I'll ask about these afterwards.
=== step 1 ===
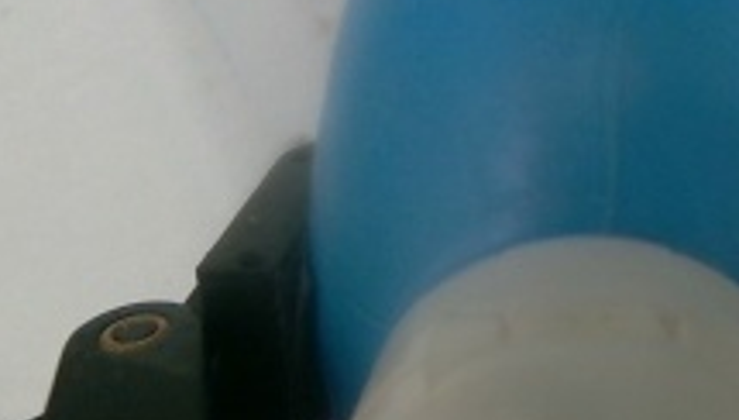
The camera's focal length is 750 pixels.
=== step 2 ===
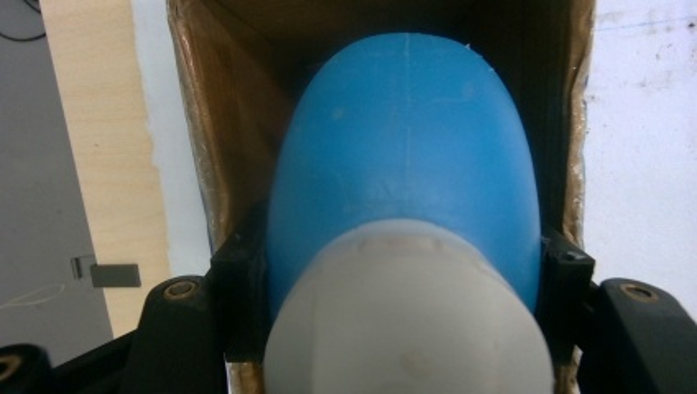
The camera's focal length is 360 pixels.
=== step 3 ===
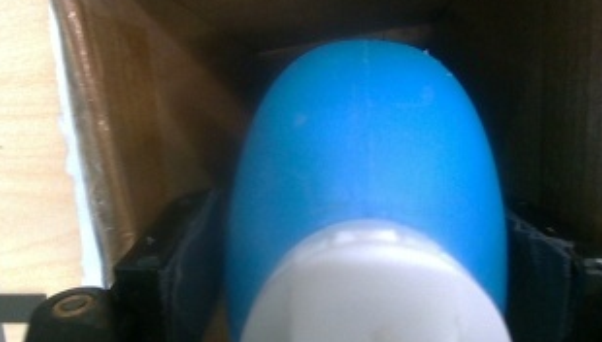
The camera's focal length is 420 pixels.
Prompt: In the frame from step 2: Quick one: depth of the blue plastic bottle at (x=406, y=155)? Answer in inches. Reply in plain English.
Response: The blue plastic bottle at (x=406, y=155) is at a depth of 3 inches.

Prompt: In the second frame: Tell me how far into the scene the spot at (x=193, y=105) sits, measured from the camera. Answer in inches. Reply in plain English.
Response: The distance from the camera to the spot at (x=193, y=105) is 4 inches.

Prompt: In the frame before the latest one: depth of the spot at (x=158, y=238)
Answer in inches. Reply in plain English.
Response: Measured from the camera, the spot at (x=158, y=238) is 12 inches away.

